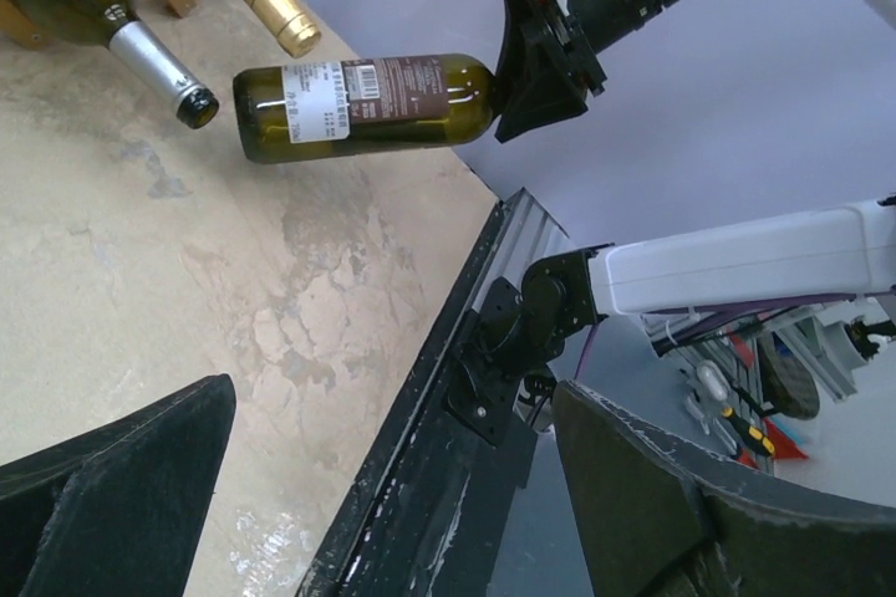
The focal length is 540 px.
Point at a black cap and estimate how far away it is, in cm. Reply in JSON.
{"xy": [197, 111], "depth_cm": 35.0}
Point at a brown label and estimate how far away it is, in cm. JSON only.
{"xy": [395, 86], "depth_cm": 41.0}
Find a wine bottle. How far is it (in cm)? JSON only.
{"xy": [300, 37], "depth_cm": 36.9}
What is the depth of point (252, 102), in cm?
38.9
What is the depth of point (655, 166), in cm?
67.4
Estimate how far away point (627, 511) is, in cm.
9.7
